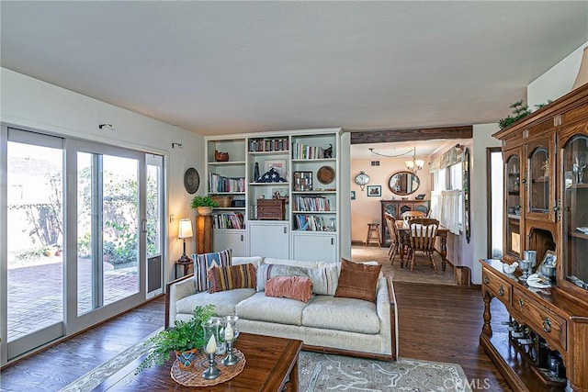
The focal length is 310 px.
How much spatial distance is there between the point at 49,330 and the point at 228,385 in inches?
98.0

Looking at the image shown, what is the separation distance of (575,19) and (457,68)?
31.1 inches

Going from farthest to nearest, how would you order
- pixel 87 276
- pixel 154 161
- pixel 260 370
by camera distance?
pixel 154 161 > pixel 87 276 > pixel 260 370

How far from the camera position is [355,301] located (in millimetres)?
2930

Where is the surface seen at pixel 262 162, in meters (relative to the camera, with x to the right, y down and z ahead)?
(-0.56, -0.60, 5.54)

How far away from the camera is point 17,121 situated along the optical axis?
2.66 m

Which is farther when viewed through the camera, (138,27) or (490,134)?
(490,134)

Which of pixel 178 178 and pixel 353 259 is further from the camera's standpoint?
pixel 353 259

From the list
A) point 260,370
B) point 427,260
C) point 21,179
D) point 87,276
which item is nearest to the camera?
point 260,370

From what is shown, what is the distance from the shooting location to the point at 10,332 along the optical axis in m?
2.72

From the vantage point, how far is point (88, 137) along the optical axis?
334 centimetres

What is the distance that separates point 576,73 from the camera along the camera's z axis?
2293 mm

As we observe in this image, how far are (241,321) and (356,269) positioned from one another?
1.23 m

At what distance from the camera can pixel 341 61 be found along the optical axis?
2.43m

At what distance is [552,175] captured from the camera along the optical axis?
2008 mm

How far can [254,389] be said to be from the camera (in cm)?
160

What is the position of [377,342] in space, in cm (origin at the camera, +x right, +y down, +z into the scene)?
(70, 124, 263)

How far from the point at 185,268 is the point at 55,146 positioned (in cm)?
233

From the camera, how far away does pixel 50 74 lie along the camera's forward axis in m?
2.72

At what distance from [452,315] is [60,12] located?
4525 mm

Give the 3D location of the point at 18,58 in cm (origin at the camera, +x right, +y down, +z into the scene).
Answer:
(-210, -105, 238)

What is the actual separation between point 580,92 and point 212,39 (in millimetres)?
2166

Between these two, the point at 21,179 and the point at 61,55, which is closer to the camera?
the point at 61,55
